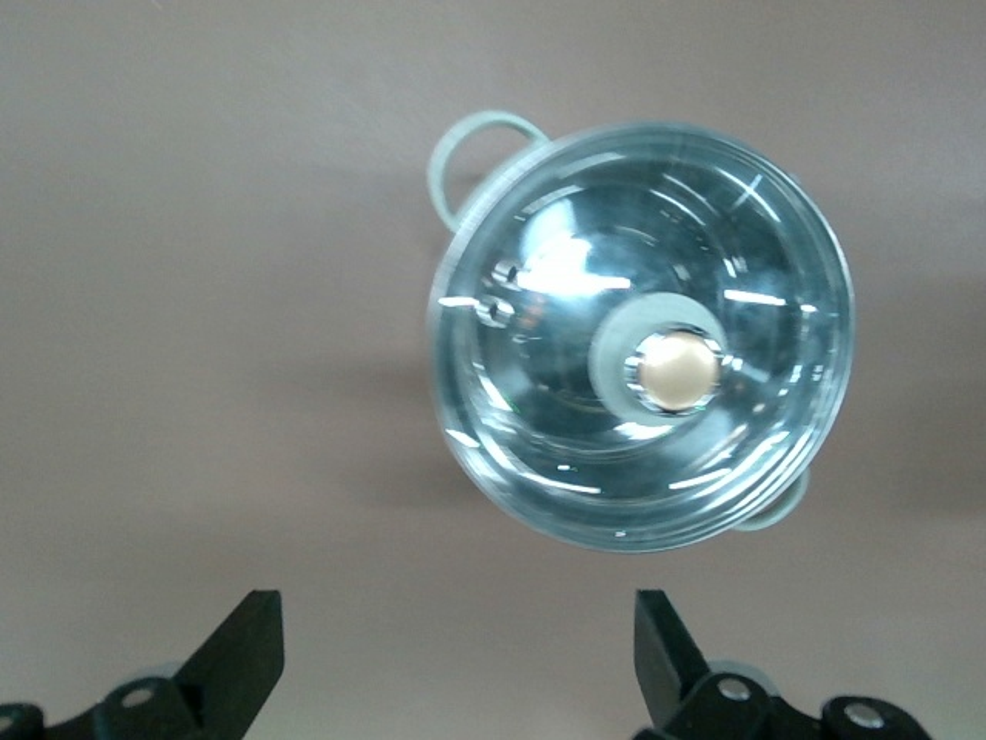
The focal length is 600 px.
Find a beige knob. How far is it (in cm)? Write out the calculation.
Pixel: (680, 363)
Edge pixels: (638, 371), (718, 371)
Size in the image = 718 − 638 = 80 px
Real size ≈ 3.8 cm
Distance from the camera = focal length × real size / size in the image = 600 × 3.8 / 80 = 28.5 cm
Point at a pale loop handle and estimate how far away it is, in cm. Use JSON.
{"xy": [487, 119], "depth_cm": 31.3}
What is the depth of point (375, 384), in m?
0.47
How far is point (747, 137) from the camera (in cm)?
44.7
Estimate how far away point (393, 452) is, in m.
0.48
